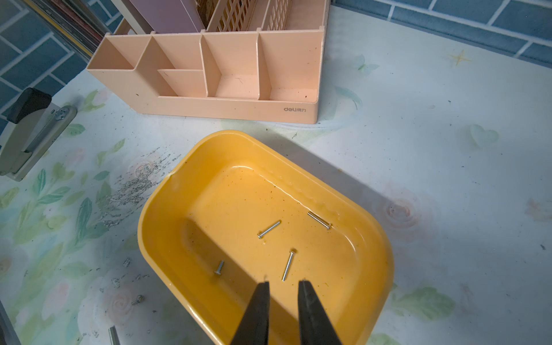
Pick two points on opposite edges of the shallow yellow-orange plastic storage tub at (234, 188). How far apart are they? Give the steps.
True size ≈ 24.9 cm
Edges: (156, 188), (371, 329)
Size in pixels = √((371 - 156)² + (329 - 188)²) = 257 px
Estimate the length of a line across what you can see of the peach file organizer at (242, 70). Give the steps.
True size ≈ 33.3 cm
Edges: (98, 48), (321, 62)
Size in pixels = √((321 - 98)² + (62 - 48)²) = 223 px
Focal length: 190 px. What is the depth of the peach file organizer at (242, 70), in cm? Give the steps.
Depth = focal length · true size / size in pixels = 190 · 33.3 / 223 = 28.4 cm
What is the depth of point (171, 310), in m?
0.240
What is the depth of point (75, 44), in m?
0.308
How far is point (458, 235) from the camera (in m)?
0.231
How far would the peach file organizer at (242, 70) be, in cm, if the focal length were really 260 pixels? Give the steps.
Depth = focal length · true size / size in pixels = 260 · 33.3 / 223 = 38.8 cm
